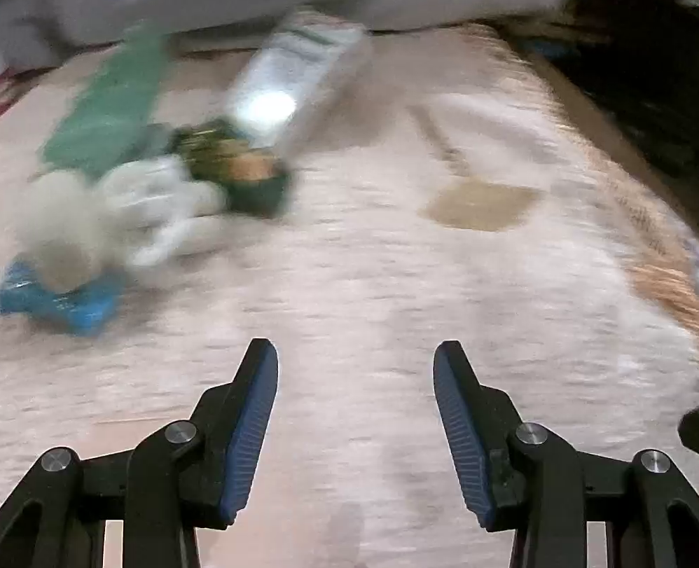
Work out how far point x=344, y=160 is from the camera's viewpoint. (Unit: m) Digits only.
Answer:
0.262
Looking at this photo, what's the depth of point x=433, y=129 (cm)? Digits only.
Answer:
26.5
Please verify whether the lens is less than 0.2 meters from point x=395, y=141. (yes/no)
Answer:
no
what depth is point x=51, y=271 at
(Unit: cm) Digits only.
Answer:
17.6
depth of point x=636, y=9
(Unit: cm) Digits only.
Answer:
87.5
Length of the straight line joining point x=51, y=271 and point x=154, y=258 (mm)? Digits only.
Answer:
56
